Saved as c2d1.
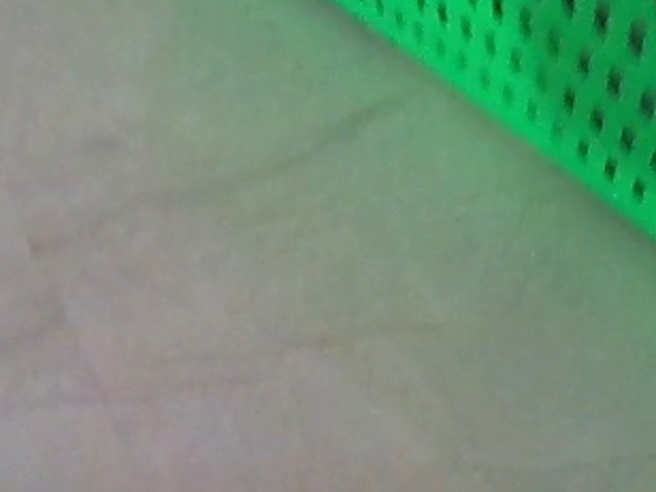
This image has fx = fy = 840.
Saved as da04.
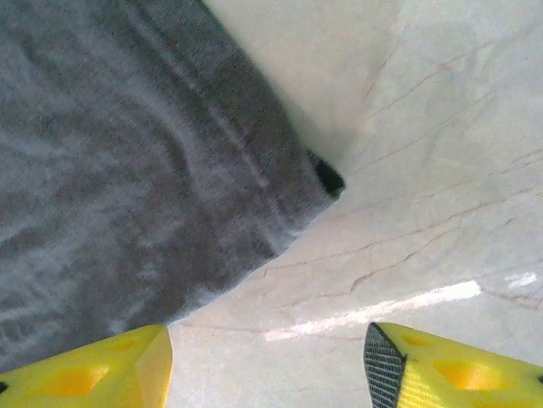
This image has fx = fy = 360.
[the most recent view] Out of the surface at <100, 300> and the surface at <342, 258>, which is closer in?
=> surface at <342, 258>
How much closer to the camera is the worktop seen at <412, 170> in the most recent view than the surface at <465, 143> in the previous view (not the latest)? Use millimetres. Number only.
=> 89
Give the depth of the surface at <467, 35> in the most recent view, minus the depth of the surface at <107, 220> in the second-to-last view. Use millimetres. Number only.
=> -99
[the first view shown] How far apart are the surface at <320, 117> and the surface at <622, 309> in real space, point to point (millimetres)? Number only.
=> 89
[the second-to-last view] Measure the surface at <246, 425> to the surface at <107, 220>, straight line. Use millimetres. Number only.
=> 66
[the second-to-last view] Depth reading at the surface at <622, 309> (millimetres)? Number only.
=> 168
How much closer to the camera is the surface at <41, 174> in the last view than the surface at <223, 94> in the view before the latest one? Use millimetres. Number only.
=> 53
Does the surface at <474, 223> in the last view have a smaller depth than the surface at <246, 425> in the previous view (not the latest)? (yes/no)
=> yes
